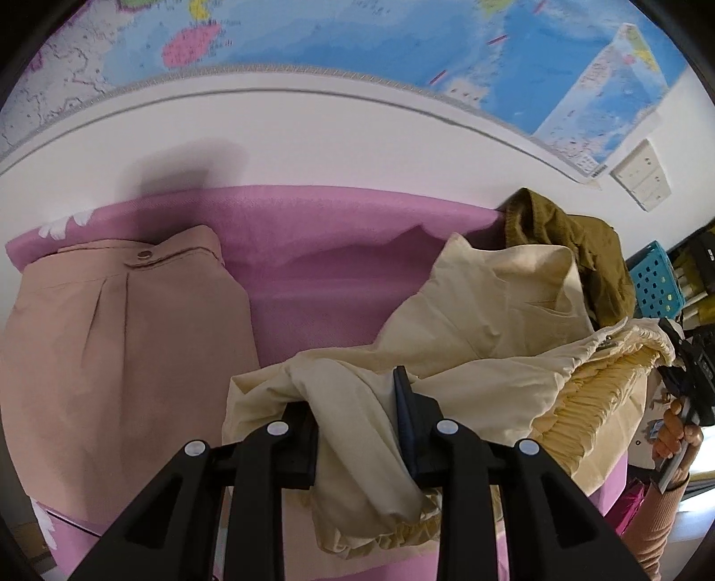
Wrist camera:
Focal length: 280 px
[request] What is the direct line distance between the surface at (x=337, y=149) and the surface at (x=214, y=102)? Reply in plain English.
[reply] As the crow flies, the surface at (x=337, y=149) to the surface at (x=214, y=102) is 10 cm.
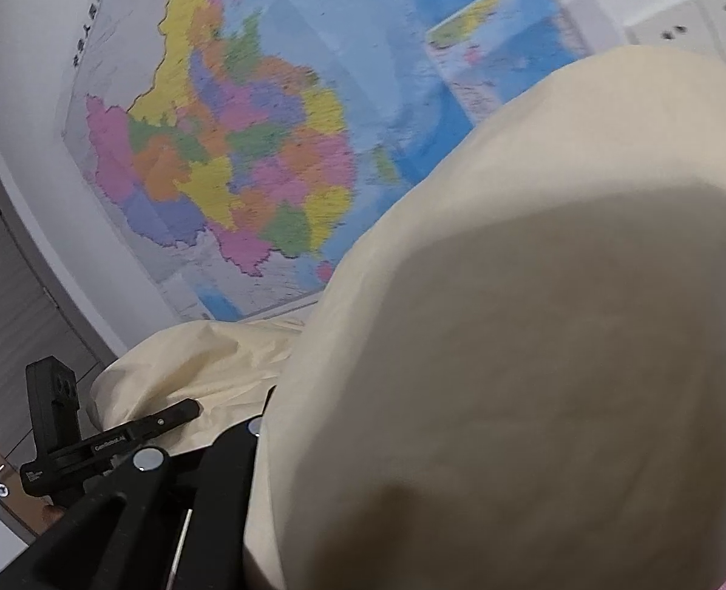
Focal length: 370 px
[request] What is the direct line distance between the surface at (x=491, y=74) and the surface at (x=191, y=141)? Reply in plain English.
[reply] As the crow flies, the surface at (x=491, y=74) to the surface at (x=191, y=141) is 41 cm.
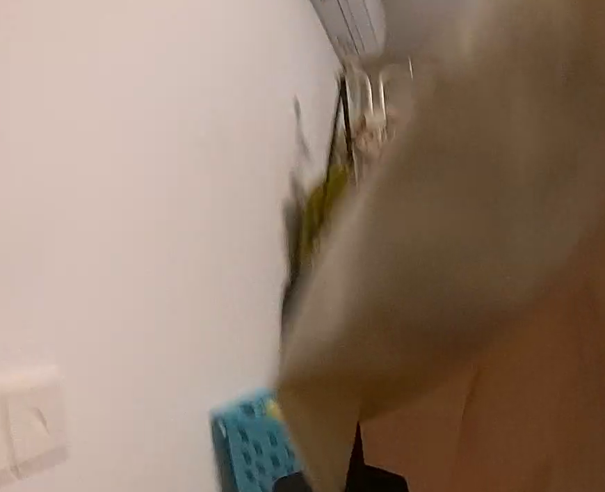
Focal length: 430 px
[request] What is the direct line distance between the surface at (x=202, y=415) and the surface at (x=105, y=314)? Reply in plain English.
[reply] As the crow flies, the surface at (x=202, y=415) to the surface at (x=105, y=314) is 22 cm.
